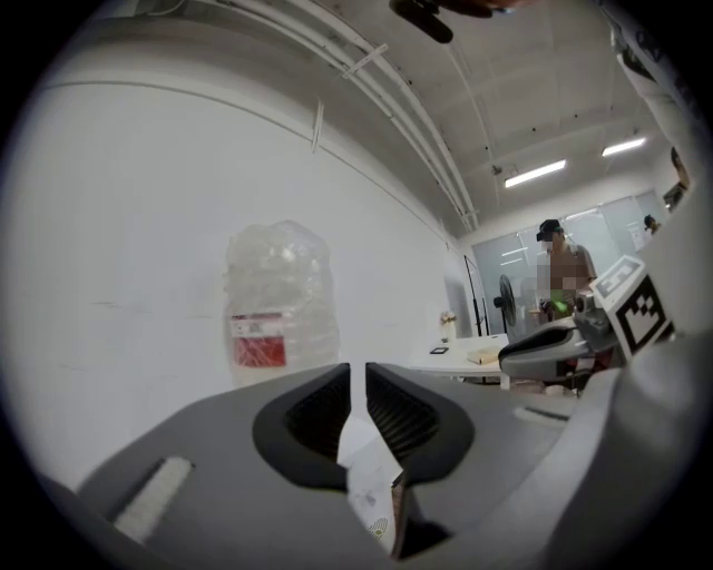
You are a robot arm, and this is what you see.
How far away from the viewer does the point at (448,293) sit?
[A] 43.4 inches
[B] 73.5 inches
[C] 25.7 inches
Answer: [B]
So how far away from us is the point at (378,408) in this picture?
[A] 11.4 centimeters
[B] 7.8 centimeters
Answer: [B]
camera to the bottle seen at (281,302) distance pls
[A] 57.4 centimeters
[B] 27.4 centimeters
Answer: [B]
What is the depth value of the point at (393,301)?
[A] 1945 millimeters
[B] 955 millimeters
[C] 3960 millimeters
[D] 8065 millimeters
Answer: [B]
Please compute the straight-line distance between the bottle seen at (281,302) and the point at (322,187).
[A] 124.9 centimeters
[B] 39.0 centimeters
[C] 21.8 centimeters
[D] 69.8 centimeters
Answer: [D]
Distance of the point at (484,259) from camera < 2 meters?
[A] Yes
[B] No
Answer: [B]
